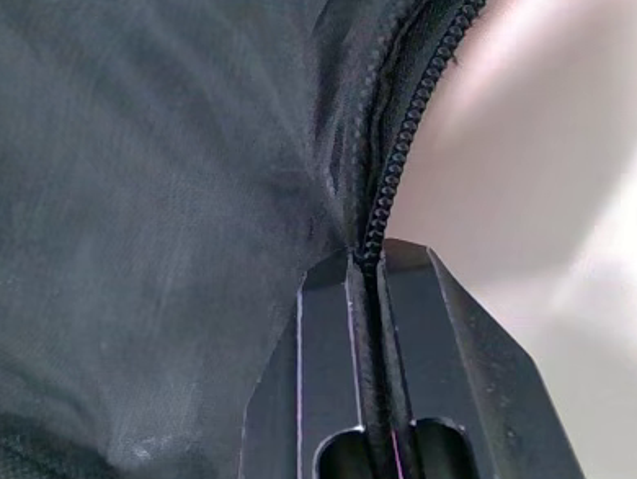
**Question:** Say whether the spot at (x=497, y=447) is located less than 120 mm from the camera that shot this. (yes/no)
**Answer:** yes

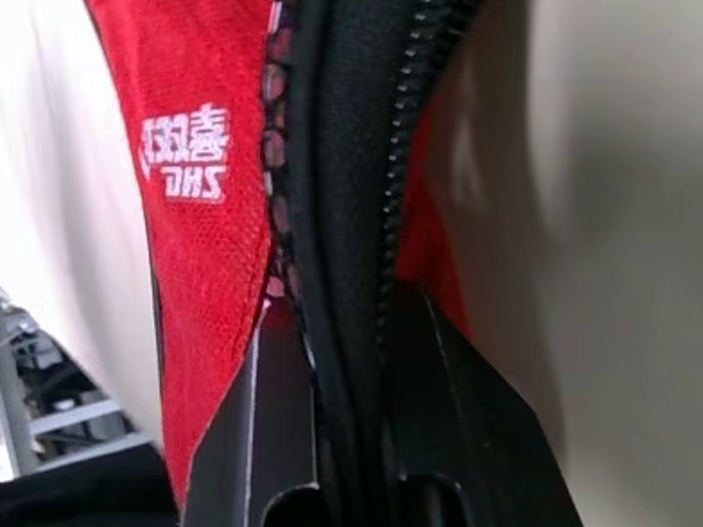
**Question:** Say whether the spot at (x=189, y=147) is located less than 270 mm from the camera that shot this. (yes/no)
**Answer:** yes

